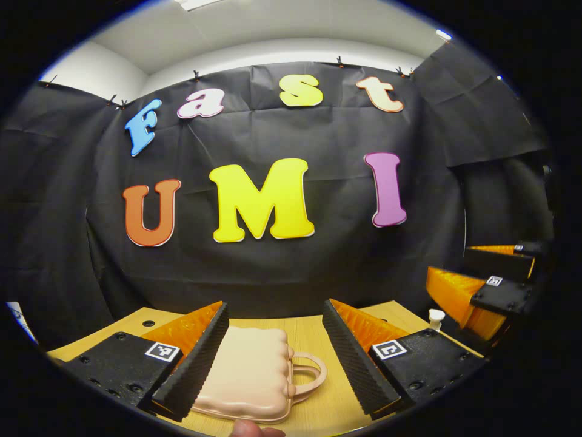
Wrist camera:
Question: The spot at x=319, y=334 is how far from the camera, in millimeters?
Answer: 482

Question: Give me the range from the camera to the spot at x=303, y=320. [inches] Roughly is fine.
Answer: 23

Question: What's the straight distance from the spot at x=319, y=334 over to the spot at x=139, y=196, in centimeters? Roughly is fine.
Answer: 87

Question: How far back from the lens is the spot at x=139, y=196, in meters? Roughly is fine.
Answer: 0.59

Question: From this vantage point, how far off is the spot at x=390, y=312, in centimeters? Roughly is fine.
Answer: 54

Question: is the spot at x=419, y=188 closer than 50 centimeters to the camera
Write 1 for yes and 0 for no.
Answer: 0

